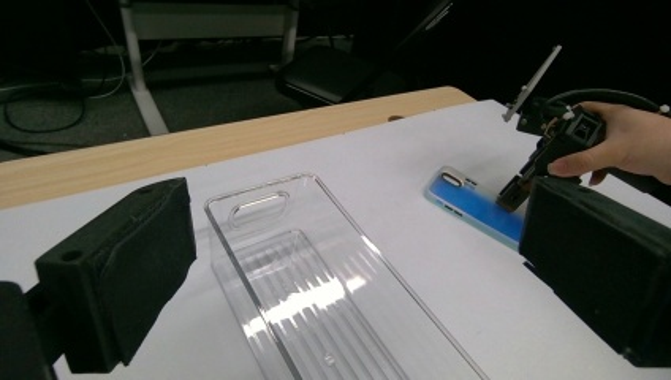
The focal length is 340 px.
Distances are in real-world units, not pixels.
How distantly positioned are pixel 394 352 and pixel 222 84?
1.71 meters

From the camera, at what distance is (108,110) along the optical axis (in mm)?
1393

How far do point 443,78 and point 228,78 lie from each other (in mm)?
1105

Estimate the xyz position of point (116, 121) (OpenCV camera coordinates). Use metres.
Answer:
(-0.867, -0.274, 1.353)

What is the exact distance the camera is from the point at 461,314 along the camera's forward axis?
1.039ft

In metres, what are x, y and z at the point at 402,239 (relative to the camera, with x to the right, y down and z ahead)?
(0.073, 0.053, 0.369)

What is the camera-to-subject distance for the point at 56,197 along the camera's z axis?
33.7cm

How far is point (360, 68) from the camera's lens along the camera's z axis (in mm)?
1214

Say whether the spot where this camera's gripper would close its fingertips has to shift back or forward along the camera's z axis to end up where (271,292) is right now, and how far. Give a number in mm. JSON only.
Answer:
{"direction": "forward", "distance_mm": 179}

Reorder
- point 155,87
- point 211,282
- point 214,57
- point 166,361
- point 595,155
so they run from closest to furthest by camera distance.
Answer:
point 166,361 < point 211,282 < point 595,155 < point 155,87 < point 214,57

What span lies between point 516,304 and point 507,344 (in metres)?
0.05

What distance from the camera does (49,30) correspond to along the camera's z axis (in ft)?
3.93

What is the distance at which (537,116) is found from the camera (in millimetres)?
362

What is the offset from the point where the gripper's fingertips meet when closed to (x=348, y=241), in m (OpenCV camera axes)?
(0.005, 0.045, 0.240)

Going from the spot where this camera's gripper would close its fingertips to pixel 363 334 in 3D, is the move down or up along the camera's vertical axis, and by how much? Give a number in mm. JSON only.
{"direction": "down", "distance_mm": 111}

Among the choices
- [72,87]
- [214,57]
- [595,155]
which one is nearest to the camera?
[595,155]

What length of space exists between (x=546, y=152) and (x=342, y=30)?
227.7 cm

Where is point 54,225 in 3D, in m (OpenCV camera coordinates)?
(-0.243, 0.031, 0.296)

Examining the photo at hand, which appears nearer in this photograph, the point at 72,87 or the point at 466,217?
the point at 466,217

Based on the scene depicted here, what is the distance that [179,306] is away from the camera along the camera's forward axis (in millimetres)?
267

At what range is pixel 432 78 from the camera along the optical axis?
4.291 feet

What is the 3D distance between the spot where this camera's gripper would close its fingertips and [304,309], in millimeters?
199

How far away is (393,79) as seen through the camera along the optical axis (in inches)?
46.62

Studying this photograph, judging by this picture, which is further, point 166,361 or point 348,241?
point 348,241

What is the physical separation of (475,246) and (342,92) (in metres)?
0.78

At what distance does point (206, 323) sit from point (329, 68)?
1.04 m
